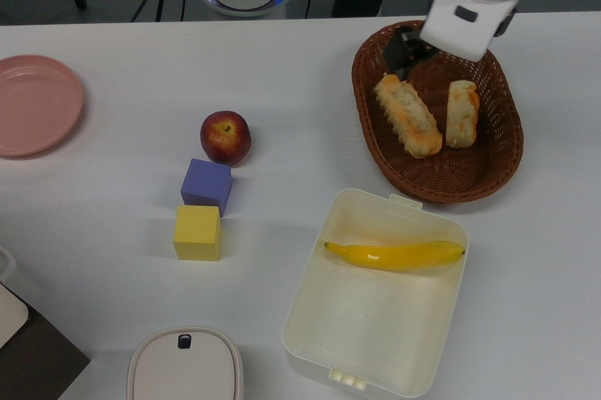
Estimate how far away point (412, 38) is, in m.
0.670
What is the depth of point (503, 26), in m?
0.708
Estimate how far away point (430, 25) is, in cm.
57.2
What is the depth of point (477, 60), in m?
0.579
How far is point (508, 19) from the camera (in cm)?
69.3
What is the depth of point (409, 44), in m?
0.667
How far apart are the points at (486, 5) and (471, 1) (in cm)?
1.5
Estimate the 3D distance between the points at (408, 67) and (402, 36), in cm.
6.1
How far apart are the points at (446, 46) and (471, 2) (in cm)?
4.4
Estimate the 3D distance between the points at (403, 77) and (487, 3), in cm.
19.8
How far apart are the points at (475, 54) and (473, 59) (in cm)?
1.0
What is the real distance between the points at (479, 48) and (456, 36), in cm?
2.6
